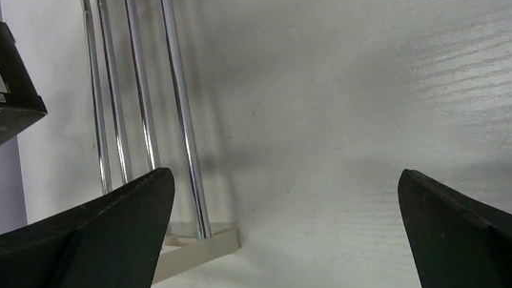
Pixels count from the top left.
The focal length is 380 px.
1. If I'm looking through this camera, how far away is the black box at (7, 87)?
30.0 cm
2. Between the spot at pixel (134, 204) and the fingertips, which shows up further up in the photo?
the fingertips
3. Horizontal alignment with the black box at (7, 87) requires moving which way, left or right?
left
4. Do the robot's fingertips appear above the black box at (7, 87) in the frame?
no
